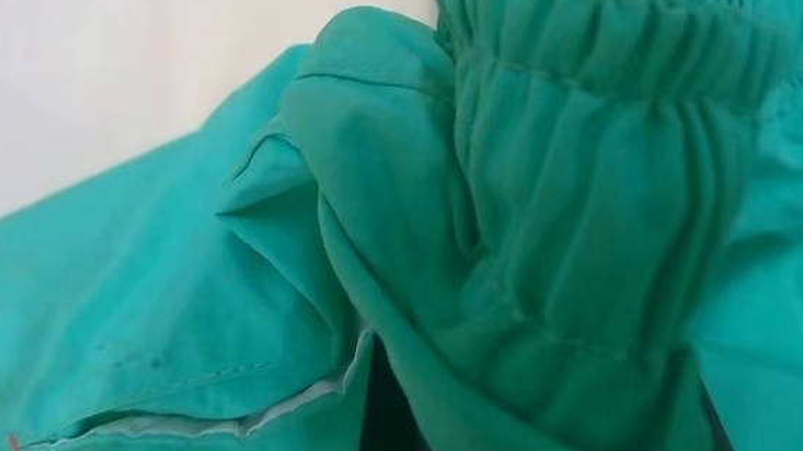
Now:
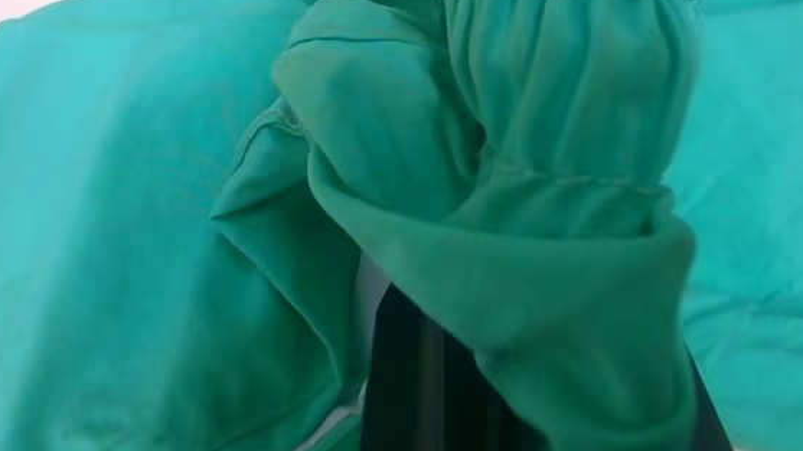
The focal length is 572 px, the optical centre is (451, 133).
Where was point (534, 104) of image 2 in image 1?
moved
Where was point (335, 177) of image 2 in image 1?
on the gripper
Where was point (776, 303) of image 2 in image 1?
out of view
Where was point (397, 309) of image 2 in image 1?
on the gripper
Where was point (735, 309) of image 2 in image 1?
out of view
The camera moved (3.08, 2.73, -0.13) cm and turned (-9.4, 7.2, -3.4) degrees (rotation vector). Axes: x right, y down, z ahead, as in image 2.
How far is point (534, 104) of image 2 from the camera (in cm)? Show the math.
Match in image 1: it moved, so can't triangulate
Depth by eye: about 5.8 cm
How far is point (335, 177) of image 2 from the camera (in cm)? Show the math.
Match in image 1: it moves with the camera, so can't triangulate
Depth by eye: about 6.6 cm
